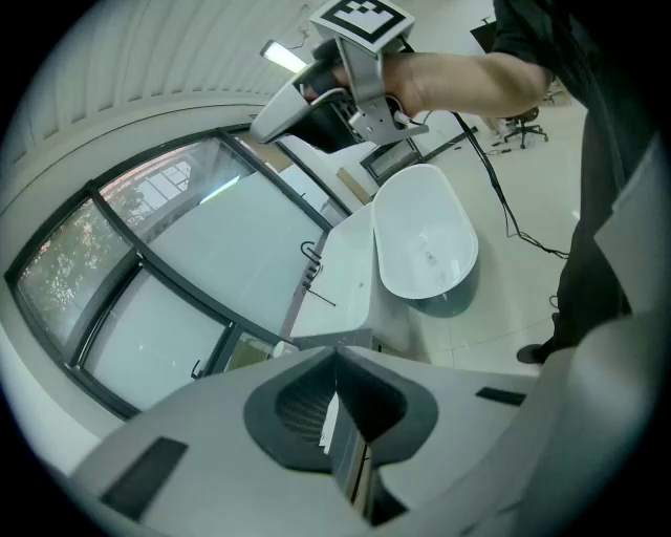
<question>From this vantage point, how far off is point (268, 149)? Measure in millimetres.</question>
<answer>That's 2627 millimetres.</answer>
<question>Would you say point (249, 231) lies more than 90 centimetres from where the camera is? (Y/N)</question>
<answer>Y</answer>
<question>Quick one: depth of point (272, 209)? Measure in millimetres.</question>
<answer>It's roughly 2114 millimetres from the lens.</answer>
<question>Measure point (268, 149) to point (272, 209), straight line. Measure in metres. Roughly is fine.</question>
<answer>About 1.70 metres.</answer>
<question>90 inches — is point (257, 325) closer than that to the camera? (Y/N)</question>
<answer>Y</answer>
